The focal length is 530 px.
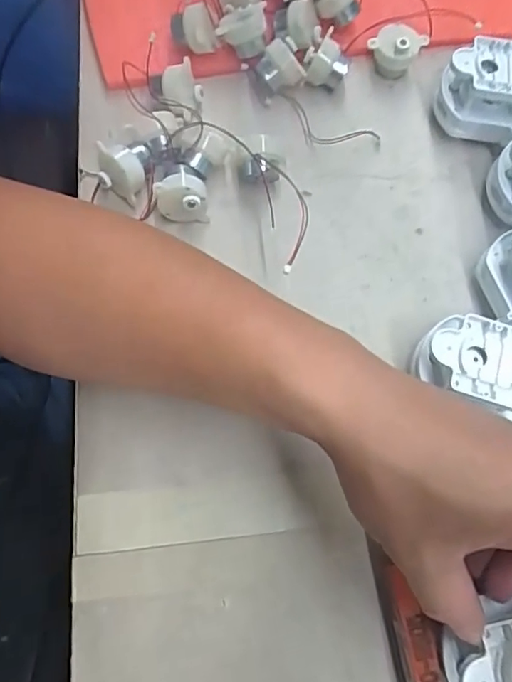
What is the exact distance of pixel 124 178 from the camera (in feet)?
1.098

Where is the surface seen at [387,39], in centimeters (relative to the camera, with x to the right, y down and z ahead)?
(9.3, -21.5, 36.6)

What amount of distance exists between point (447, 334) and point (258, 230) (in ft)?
0.453

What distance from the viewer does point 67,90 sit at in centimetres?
68.6

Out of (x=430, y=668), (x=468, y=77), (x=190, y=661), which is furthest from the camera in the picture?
(x=468, y=77)

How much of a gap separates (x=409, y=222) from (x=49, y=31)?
50.5cm

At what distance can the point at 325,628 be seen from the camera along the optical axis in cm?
29.2

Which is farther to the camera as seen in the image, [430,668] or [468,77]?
[468,77]

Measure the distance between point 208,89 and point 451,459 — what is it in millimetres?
316

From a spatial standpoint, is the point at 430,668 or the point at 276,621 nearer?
the point at 430,668

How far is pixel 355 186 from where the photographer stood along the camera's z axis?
1.178ft

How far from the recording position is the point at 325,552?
29.8 cm

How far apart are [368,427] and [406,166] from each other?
0.227m

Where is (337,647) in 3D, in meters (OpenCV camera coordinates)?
(0.043, 0.161, 0.290)

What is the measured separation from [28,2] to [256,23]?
0.382 m

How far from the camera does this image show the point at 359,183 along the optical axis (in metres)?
0.360

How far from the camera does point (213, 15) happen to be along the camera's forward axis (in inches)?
14.30

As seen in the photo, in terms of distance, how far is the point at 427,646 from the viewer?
10.45 inches

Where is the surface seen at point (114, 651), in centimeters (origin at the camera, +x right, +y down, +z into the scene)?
(-7.2, 15.8, 28.7)

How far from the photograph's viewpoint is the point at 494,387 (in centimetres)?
28.0

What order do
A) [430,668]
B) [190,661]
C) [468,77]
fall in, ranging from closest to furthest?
[430,668], [190,661], [468,77]

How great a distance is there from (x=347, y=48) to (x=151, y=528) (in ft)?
1.156

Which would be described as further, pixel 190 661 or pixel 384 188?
pixel 384 188
